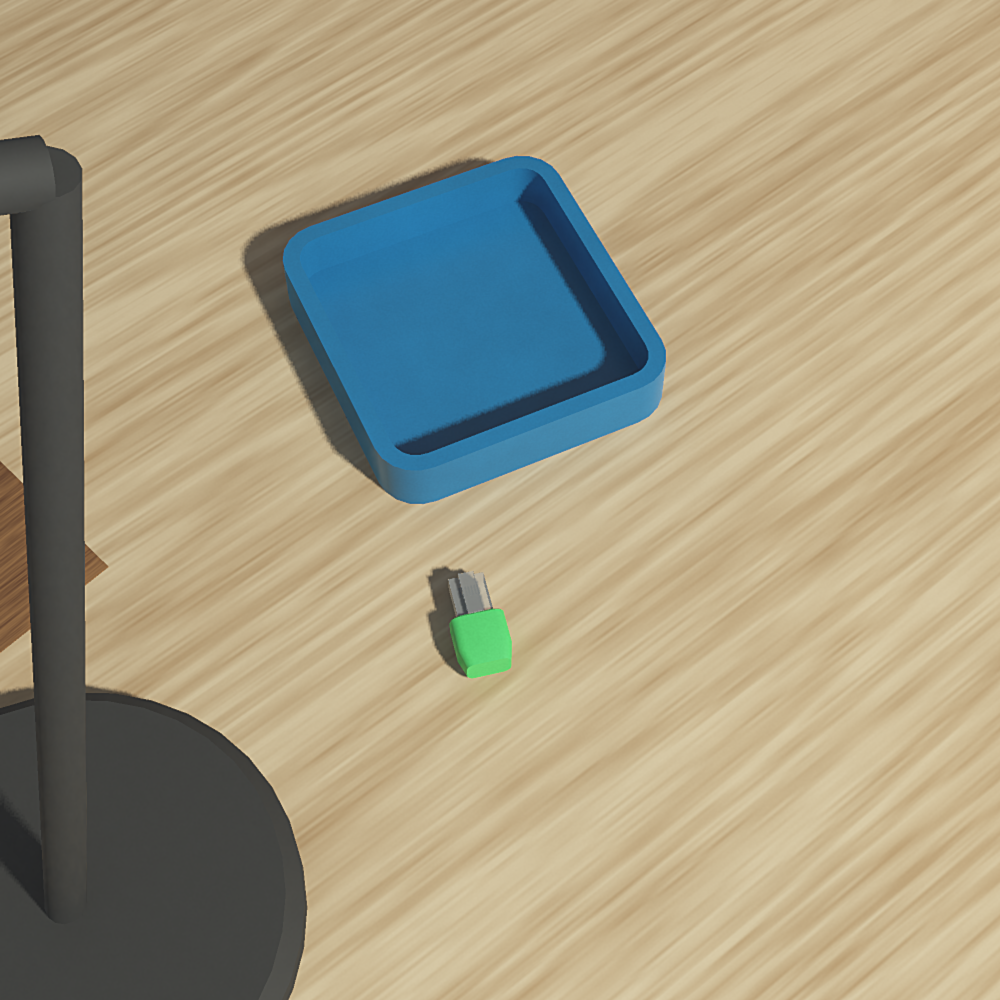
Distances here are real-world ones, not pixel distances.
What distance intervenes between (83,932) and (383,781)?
10.0 centimetres

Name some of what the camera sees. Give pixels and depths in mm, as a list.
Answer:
- plug [478, 627]: 591 mm

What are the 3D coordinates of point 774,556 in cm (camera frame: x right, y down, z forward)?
(9.0, 1.9, 61.7)

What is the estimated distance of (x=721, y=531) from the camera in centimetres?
62.2

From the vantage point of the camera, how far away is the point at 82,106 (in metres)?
0.72

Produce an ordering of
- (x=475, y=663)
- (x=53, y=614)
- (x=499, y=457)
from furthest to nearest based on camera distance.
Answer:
(x=499, y=457) → (x=475, y=663) → (x=53, y=614)

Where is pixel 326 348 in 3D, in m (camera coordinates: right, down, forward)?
(-0.059, -0.051, 0.636)

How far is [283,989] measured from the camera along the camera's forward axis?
0.53 metres

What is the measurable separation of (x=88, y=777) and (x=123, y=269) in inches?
8.17

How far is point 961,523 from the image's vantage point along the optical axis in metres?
0.62

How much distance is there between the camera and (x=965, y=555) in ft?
2.02

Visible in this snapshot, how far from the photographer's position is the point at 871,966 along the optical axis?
54.5 centimetres

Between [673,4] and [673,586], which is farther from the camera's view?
[673,4]

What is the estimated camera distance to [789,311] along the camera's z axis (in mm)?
670

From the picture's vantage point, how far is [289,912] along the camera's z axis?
21.18 inches

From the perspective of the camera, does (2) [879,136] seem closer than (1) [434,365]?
No

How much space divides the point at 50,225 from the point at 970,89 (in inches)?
19.81

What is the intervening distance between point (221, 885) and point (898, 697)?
0.22m
